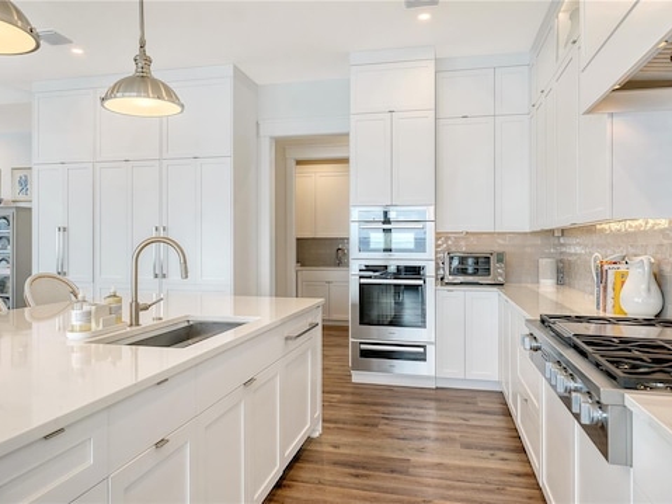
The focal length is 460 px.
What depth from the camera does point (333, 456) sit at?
2.67 metres

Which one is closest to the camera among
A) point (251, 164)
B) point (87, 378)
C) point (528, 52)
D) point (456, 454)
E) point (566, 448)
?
point (87, 378)

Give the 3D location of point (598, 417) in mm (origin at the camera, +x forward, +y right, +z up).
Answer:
(1203, 669, -424)

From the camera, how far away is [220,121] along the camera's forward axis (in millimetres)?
4292

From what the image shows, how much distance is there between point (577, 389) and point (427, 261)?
8.68ft

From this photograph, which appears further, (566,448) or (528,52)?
(528,52)

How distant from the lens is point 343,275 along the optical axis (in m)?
7.08

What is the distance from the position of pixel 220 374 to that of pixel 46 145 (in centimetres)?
423

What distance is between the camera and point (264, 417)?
2003 mm

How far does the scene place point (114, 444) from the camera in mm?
1057

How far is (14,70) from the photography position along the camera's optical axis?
4242 millimetres

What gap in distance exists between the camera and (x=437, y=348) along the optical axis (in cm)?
401

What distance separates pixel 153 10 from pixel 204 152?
1363mm

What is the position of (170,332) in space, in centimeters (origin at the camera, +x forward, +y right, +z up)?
(209, -77, -37)

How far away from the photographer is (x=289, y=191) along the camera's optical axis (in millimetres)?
6359

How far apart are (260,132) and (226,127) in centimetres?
59

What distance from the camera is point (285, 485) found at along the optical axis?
2.34 meters

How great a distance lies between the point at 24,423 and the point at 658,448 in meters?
1.28

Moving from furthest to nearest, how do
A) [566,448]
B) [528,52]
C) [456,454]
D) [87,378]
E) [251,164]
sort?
[251,164] → [528,52] → [456,454] → [566,448] → [87,378]

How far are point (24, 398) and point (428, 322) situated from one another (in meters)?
3.38

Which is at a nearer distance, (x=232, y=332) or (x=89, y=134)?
(x=232, y=332)

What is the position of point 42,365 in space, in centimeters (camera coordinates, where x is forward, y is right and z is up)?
(124, -82, -32)
